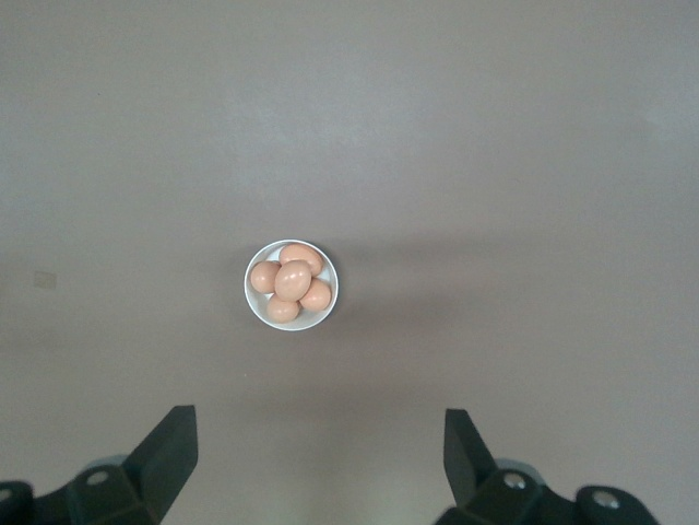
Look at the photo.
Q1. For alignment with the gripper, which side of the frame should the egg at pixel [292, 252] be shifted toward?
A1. right

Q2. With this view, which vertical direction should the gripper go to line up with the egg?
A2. up

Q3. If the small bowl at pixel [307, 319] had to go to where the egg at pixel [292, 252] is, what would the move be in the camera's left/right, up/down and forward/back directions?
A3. left: 1.7 cm, up: 8.9 cm, back: 2.4 cm

